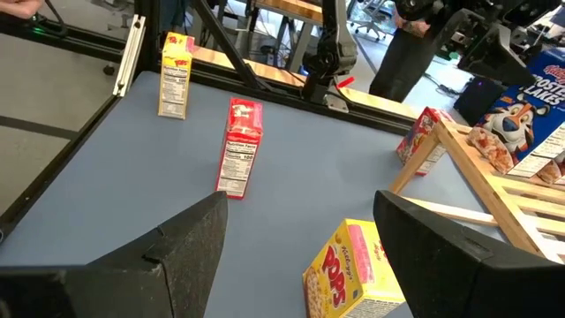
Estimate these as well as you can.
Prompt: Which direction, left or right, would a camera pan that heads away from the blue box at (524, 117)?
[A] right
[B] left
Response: B

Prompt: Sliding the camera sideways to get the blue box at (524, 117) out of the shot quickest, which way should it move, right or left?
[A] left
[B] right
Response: A

